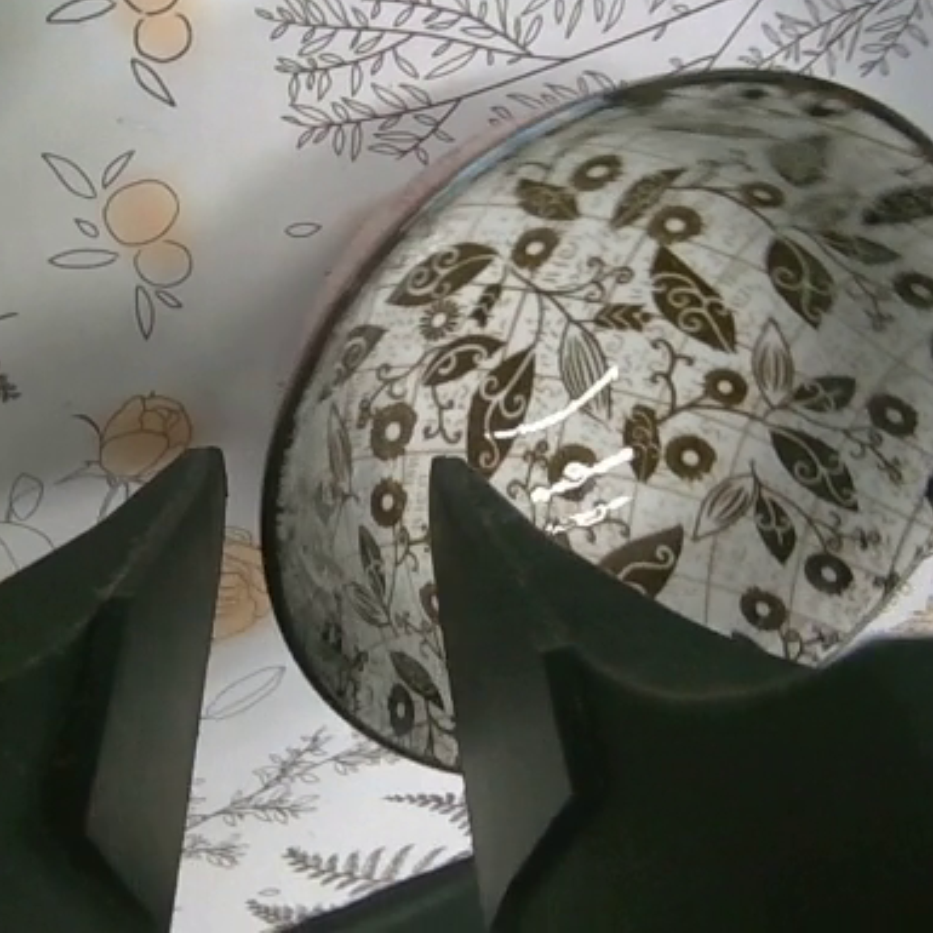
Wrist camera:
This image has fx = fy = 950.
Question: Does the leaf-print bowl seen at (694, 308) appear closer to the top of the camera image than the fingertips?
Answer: yes

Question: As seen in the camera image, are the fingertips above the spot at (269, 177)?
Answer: no

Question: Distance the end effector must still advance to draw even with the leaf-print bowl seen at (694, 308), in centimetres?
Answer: 3.8 centimetres

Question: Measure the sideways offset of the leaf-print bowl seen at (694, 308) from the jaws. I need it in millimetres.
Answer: right: 68 millimetres

